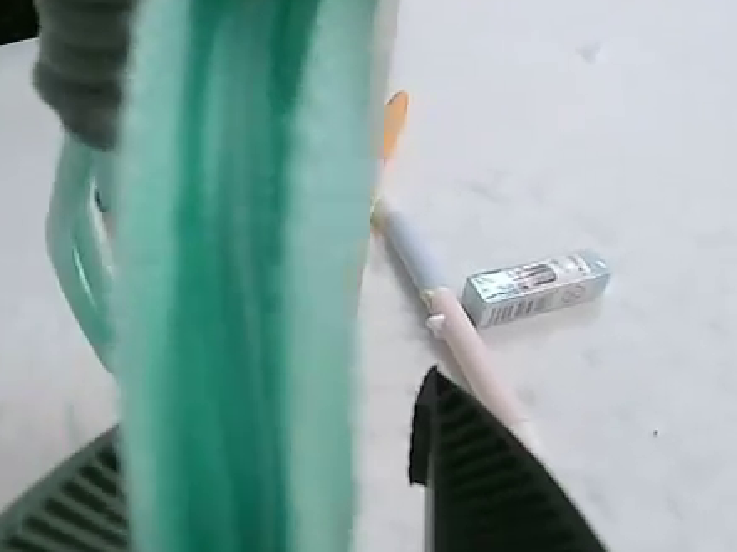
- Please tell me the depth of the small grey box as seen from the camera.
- It's about 0.305 m away.
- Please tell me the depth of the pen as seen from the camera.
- It's about 0.307 m away.
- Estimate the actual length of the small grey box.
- 0.061 m, roughly.
